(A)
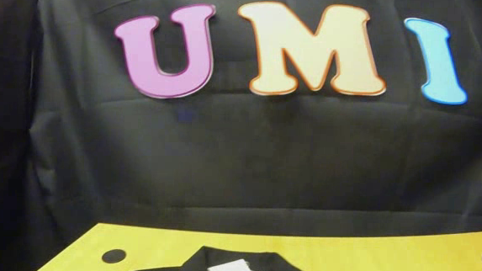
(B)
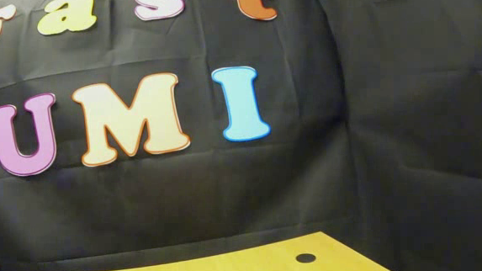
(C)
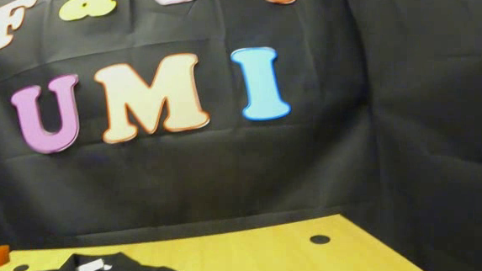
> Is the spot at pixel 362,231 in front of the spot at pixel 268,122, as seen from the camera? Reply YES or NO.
YES.
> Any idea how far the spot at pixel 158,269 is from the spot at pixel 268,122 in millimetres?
647 millimetres.
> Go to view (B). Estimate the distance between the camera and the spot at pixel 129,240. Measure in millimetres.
806 millimetres.
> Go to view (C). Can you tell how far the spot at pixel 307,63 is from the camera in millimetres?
996 millimetres.
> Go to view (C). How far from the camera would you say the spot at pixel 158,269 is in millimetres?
501 millimetres.
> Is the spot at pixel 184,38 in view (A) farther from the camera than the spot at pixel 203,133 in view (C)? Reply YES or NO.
NO.
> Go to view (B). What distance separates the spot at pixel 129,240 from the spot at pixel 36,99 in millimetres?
660 millimetres.
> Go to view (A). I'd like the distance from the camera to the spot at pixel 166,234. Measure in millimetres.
564 millimetres.
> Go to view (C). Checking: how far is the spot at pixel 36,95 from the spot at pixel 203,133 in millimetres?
636 millimetres.
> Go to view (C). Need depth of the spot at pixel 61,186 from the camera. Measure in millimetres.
814 millimetres.
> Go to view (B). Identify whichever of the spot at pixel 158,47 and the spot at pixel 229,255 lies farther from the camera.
The spot at pixel 158,47.
